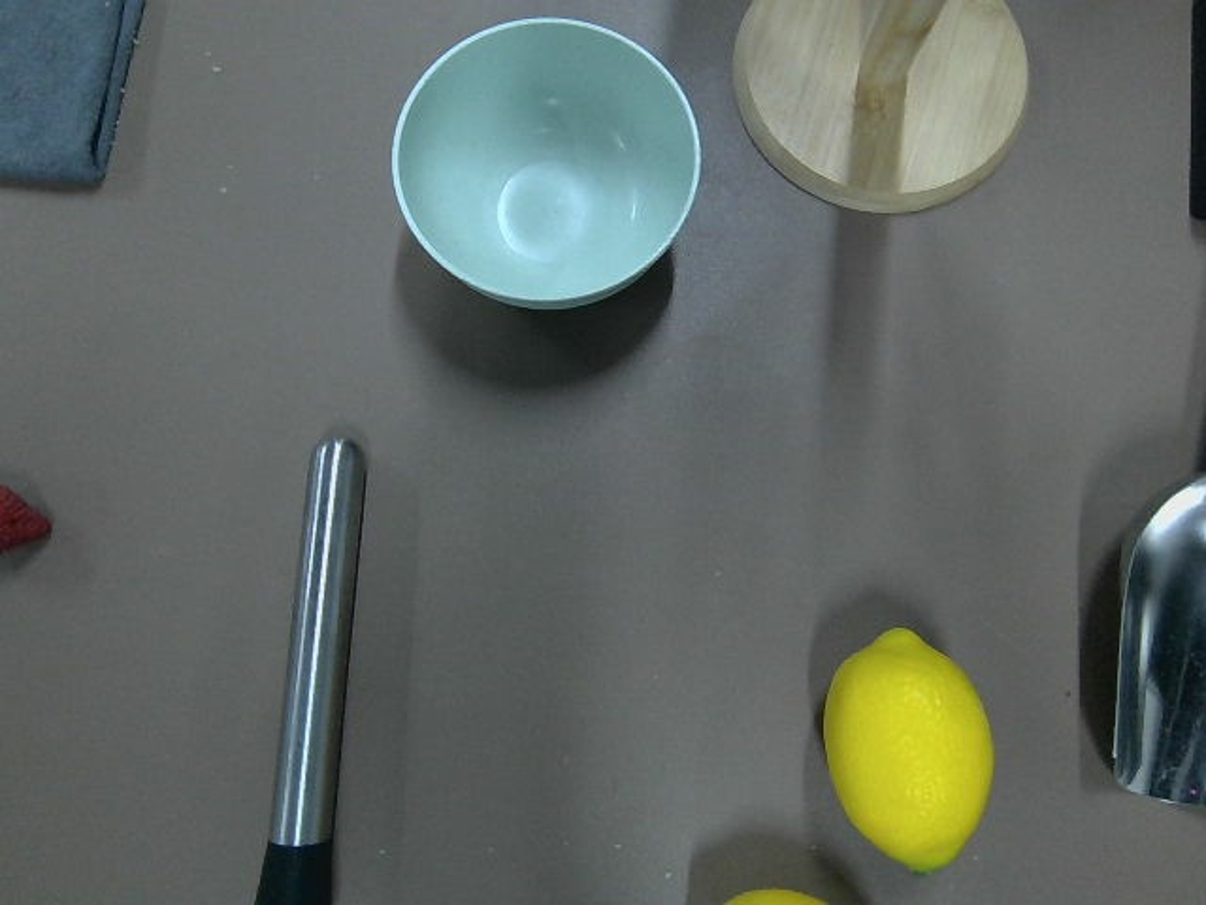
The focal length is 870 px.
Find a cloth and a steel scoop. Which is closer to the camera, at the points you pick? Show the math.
Cloth: at (65, 48), depth ≈ 43.8 cm
Steel scoop: at (1161, 641), depth ≈ 37.9 cm
Depths: 37.9 < 43.8
Answer: steel scoop
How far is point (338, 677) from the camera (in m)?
0.374
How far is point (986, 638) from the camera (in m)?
0.396
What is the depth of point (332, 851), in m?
0.375
